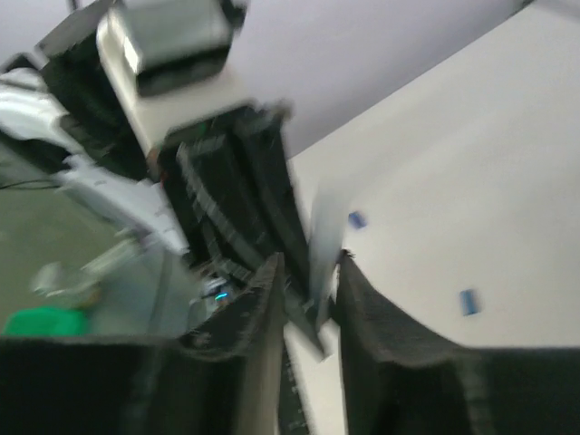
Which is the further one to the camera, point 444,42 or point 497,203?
point 444,42

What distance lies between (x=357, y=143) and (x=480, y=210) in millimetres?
302

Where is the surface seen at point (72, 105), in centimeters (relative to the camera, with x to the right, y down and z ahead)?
(-13.1, -6.8, 24.4)

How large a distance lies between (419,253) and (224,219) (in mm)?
435

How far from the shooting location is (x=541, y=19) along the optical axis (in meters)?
0.717

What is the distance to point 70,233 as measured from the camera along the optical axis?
944mm

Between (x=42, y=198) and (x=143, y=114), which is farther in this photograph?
(x=42, y=198)

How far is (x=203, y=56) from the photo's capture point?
0.166 m

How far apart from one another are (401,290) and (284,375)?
0.684 ft

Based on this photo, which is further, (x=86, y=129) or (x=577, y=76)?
(x=577, y=76)

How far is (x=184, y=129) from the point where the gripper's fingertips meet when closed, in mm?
94

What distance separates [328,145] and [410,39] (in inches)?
11.33

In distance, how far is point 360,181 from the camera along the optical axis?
712 mm

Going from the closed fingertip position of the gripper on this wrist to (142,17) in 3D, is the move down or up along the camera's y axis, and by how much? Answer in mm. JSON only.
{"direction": "up", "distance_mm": 91}

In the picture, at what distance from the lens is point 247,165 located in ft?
0.651

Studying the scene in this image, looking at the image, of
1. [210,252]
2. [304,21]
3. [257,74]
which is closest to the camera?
[210,252]

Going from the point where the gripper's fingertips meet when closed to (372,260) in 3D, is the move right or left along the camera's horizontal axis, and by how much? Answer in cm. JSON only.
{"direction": "right", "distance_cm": 12.1}

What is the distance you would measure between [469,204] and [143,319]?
645 mm

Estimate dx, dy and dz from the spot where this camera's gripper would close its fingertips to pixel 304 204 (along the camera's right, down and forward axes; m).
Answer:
(0.022, -0.042, 0.605)

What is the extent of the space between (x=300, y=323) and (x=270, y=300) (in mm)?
107

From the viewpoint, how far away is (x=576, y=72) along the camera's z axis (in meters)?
0.604

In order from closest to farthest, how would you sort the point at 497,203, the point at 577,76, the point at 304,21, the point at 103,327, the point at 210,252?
1. the point at 210,252
2. the point at 497,203
3. the point at 577,76
4. the point at 304,21
5. the point at 103,327

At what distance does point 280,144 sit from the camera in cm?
20.1

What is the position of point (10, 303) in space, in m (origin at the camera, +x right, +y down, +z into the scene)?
(-0.689, 0.212, 1.005)

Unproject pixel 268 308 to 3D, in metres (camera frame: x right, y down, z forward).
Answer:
(-0.005, 0.023, 0.098)

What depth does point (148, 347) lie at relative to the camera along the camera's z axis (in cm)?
3.7

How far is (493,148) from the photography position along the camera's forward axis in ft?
1.980
